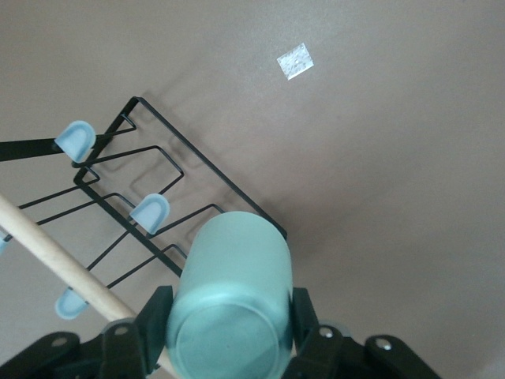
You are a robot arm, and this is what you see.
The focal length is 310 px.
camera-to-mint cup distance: 12.8 cm
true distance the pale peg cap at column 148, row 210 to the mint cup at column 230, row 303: 10.1 cm
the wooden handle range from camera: 19.3 cm
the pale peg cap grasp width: 2.4 cm
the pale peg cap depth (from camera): 20.2 cm
